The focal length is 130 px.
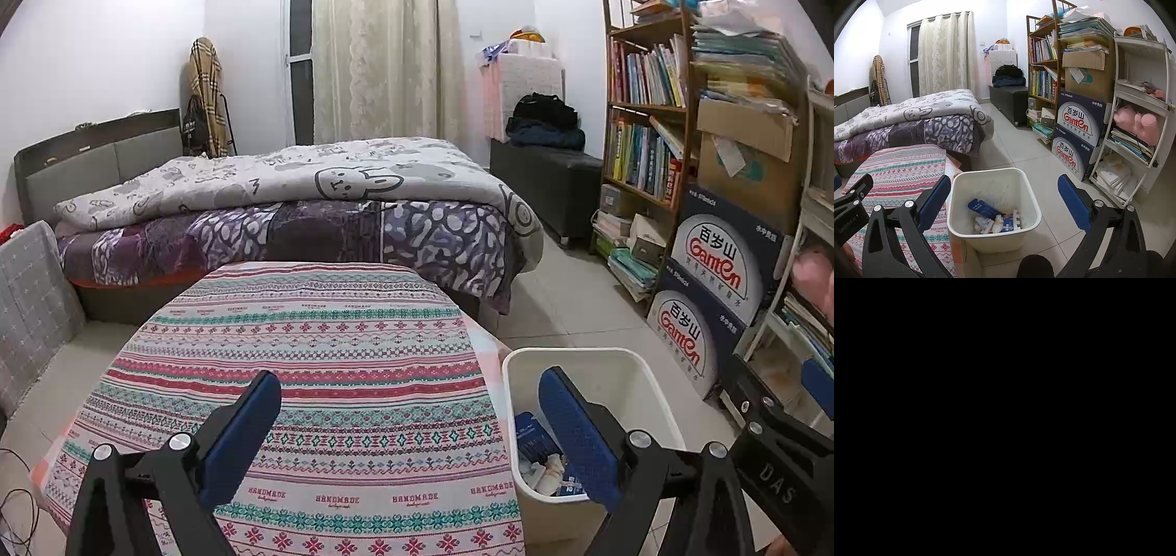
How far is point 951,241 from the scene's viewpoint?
20.5 cm

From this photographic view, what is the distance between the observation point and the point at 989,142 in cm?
112.5

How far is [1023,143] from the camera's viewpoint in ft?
3.59

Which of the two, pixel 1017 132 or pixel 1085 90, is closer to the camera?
pixel 1085 90

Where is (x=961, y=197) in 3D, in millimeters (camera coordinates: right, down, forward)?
(-143, 187, 385)

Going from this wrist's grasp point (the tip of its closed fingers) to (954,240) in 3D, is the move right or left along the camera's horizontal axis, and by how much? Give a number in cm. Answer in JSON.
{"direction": "left", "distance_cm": 11.4}

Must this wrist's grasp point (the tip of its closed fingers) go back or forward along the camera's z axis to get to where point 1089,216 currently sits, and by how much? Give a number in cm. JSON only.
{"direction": "back", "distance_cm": 7.3}

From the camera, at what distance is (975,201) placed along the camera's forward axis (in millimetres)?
415

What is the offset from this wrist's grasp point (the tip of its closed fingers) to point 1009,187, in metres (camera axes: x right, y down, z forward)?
(0.015, 0.127, 0.307)

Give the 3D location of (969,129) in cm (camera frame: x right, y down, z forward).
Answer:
(-18.4, -5.7, 65.9)

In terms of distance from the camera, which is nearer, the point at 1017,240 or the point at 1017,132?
the point at 1017,240

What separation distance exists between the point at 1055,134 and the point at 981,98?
2.02 meters

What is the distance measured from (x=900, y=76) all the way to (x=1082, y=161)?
322.1 cm

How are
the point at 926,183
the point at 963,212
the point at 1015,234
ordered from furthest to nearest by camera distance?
1. the point at 963,212
2. the point at 926,183
3. the point at 1015,234

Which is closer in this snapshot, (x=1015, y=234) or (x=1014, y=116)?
(x=1015, y=234)

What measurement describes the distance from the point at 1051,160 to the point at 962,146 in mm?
603

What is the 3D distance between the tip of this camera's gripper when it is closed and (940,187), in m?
0.07

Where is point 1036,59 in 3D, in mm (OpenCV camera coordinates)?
(279, -707, 971)

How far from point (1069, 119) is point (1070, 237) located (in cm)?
63.9

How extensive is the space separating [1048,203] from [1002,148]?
566 mm

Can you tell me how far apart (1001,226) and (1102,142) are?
2.020 feet

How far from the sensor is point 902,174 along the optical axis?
1.209ft

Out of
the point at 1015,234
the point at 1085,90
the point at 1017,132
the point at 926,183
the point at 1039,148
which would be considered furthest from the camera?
the point at 1017,132

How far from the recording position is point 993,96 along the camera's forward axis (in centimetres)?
219.3

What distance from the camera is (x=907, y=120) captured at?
618 mm

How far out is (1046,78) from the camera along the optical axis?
3.140 feet

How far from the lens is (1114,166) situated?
0.55 metres
